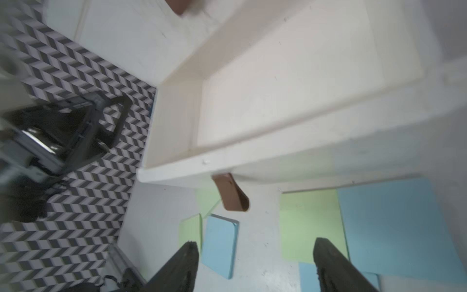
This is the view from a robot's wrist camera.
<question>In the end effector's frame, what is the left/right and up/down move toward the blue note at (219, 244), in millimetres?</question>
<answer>It's 42 millimetres left and 166 millimetres down in the gripper's frame.</answer>
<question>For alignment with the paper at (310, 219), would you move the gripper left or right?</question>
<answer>My answer: right.</answer>
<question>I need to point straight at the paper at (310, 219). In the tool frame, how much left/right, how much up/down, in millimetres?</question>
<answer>To center the paper at (310, 219) on the tool axis, the gripper moves 78 millimetres right and 70 millimetres down.</answer>
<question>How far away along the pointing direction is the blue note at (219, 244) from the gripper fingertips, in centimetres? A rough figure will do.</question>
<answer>Roughly 12 centimetres.</answer>
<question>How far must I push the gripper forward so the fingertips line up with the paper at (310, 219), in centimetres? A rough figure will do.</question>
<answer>8 centimetres or so.</answer>
